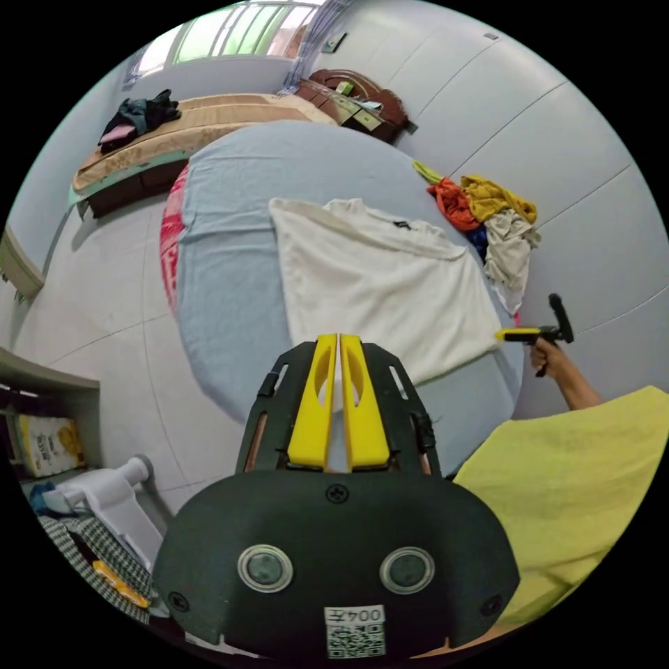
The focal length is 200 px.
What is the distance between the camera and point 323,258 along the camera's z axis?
1.354ft

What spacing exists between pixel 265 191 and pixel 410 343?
1.770ft

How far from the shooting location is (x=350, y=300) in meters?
0.41

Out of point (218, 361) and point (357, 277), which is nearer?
point (218, 361)

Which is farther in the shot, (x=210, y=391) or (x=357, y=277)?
(x=357, y=277)

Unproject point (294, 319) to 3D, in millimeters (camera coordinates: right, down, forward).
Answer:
(-78, -41, 348)

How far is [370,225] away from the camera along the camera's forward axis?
519mm

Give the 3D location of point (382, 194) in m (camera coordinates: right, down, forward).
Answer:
(0.169, -0.563, 0.614)

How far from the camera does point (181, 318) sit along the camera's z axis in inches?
10.58

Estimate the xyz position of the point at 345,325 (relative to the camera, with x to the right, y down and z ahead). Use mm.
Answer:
(16, -34, 389)

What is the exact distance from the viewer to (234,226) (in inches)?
13.78

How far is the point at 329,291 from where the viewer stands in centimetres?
39.5

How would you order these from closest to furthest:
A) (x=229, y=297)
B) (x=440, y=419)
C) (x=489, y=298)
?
(x=229, y=297) → (x=440, y=419) → (x=489, y=298)

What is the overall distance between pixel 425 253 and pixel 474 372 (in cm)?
42.9

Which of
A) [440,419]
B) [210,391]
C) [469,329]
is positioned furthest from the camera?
[469,329]

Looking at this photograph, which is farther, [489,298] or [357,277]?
[489,298]

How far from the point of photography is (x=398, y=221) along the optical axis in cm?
58.9

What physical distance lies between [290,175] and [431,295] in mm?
562

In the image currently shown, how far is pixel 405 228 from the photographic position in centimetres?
59.3

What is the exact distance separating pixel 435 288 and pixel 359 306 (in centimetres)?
31.3

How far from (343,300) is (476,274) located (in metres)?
0.75

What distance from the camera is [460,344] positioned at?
540mm

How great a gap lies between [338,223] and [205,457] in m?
0.58
